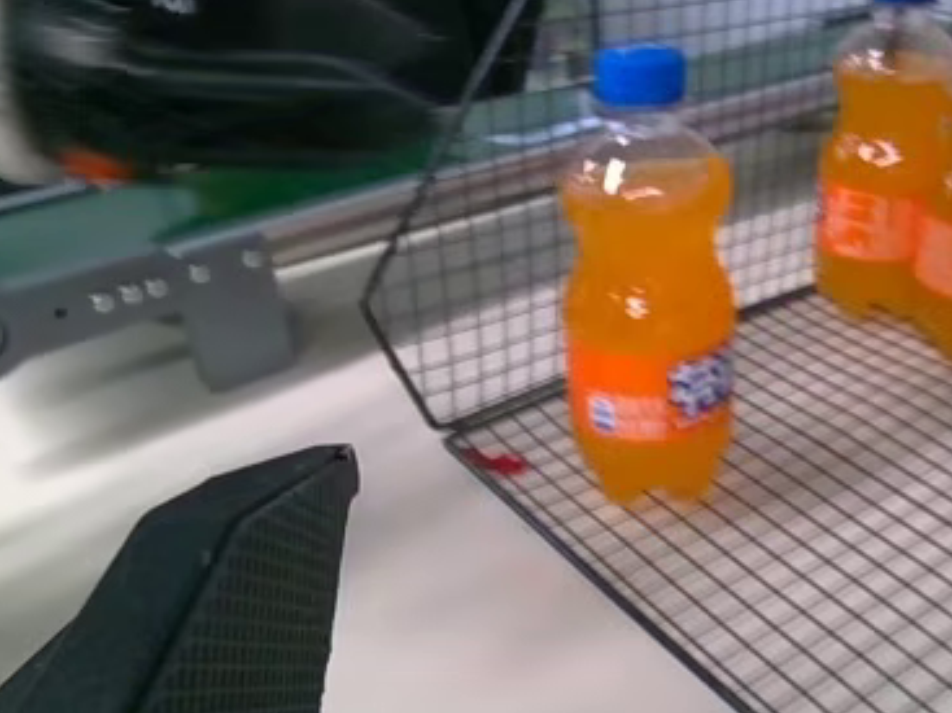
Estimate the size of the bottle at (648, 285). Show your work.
Physical span ~ 14.7 cm
Edge pixels: (641, 47), (655, 487)
Span in pixels = sqrt((655 - 641)**2 + (487 - 47)**2) = 440 px
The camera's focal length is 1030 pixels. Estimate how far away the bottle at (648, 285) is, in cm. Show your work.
Distance from the camera = focal length * physical span / span in pixels = 1030 * 14.7 / 440 = 34.4 cm
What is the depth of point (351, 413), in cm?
44.3
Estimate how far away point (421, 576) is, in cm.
35.2
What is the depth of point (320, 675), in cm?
9.0
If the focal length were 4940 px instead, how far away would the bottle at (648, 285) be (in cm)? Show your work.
Distance from the camera = focal length * physical span / span in pixels = 4940 * 14.7 / 440 = 165.0 cm
